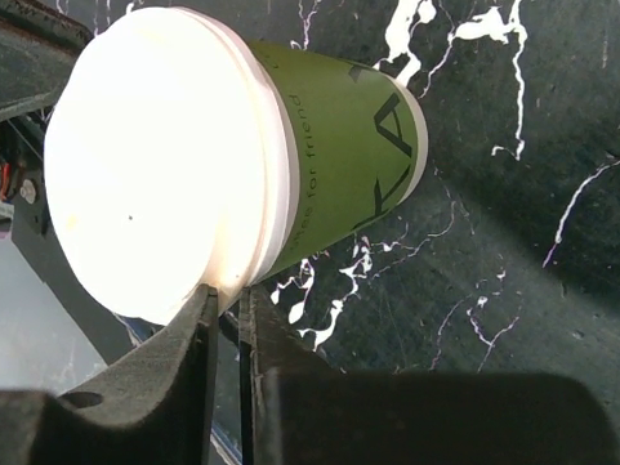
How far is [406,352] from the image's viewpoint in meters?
0.249

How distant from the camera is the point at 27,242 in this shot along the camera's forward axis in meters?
0.465

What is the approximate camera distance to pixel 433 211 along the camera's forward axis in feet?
0.746

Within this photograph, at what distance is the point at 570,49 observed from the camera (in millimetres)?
187

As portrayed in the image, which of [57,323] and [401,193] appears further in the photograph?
[57,323]

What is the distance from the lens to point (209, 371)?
0.408 ft

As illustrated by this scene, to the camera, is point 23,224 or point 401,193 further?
point 23,224

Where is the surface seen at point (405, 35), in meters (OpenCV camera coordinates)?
(0.036, -0.076, 0.219)

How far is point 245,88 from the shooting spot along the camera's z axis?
12.9 cm

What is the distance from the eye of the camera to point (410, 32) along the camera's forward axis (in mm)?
218

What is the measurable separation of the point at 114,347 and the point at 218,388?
0.111 meters

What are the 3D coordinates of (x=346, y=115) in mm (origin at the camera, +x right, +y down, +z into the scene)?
(10, -35, 170)

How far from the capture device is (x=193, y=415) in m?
0.095

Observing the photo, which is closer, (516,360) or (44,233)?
(516,360)

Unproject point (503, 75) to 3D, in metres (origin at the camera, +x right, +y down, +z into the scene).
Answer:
(0.067, -0.055, 0.201)

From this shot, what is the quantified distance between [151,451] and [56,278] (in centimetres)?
43.3

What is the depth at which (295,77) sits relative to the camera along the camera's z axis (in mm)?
157

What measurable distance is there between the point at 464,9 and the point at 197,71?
0.385ft

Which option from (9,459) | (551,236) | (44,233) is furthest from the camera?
(44,233)

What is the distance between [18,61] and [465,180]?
0.522ft

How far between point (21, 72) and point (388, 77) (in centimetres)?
13.2

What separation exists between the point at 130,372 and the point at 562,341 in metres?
0.171

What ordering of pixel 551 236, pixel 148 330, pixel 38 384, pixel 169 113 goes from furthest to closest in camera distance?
pixel 38 384 → pixel 148 330 → pixel 551 236 → pixel 169 113
